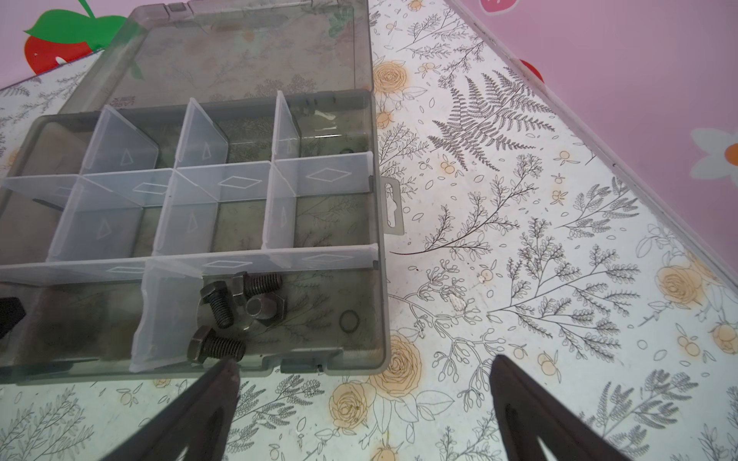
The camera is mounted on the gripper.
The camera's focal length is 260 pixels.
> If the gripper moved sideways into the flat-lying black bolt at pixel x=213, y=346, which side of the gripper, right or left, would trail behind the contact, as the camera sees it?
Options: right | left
right
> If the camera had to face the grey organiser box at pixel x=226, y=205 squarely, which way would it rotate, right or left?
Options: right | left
left
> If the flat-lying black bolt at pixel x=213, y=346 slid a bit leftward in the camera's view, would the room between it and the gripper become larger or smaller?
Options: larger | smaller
larger
